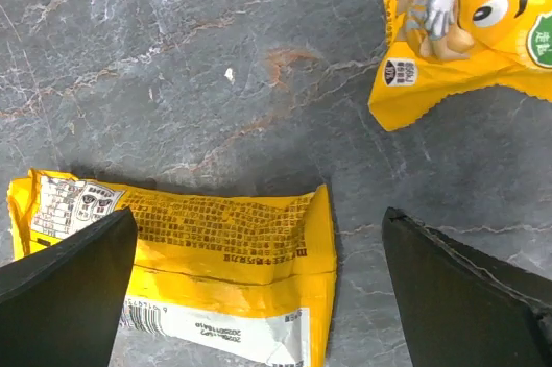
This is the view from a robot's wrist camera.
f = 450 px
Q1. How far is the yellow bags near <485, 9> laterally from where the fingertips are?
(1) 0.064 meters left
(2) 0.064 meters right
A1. 2

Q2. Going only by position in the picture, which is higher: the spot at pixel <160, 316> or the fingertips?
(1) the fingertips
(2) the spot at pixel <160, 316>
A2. 1

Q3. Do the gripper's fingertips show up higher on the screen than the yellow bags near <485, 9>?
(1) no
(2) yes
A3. 1

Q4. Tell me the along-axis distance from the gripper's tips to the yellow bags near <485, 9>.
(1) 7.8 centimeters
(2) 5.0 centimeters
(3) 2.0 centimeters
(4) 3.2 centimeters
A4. 4

